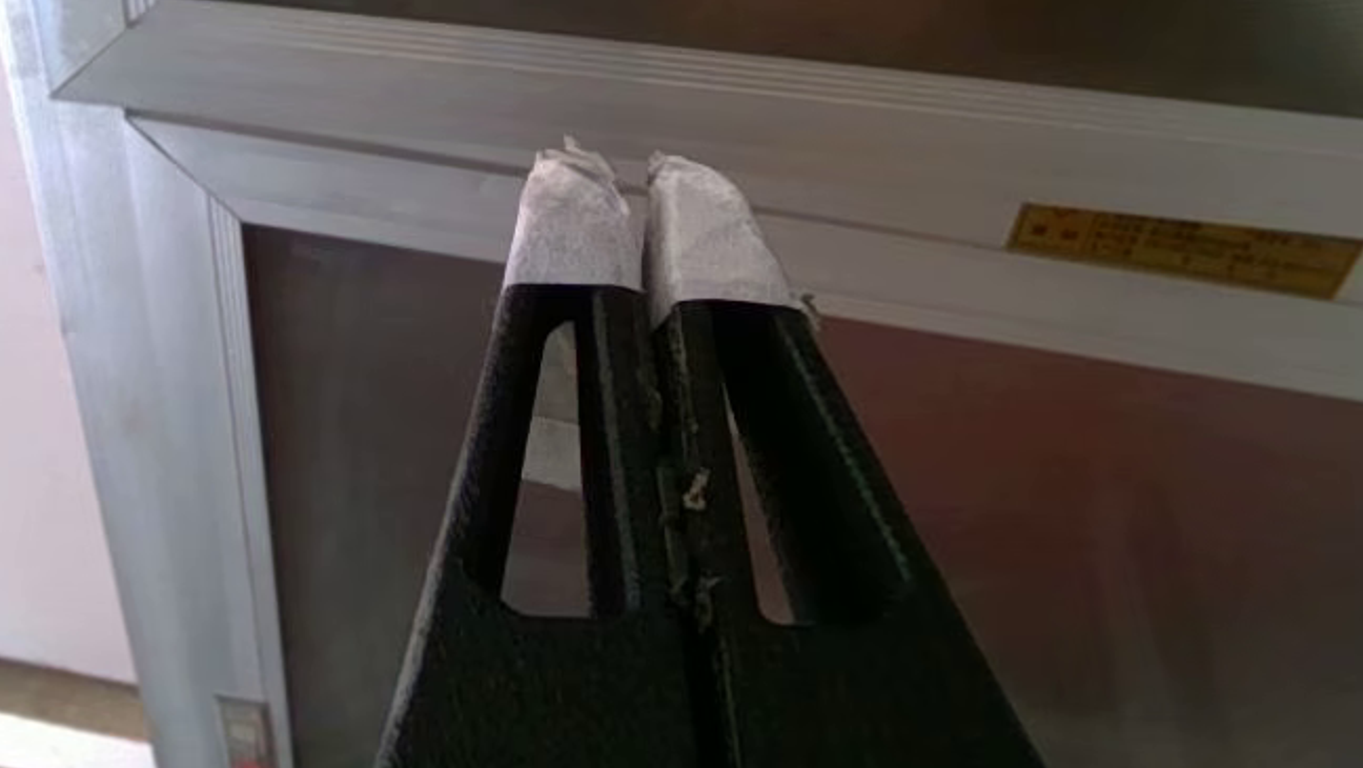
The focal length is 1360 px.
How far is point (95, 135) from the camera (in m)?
0.41
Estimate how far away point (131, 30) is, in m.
0.39
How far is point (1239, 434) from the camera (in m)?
0.40
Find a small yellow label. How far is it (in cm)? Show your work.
Pixel: (1187, 251)
Opposite edges: (1009, 233), (1352, 270)
Size in the image = √((1352 - 1009)² + (270 - 233)²) = 345 px
True size ≈ 9.0 cm
Distance from the camera = focal length × true size / size in the image = 1360 × 9.0 / 345 = 35.5 cm
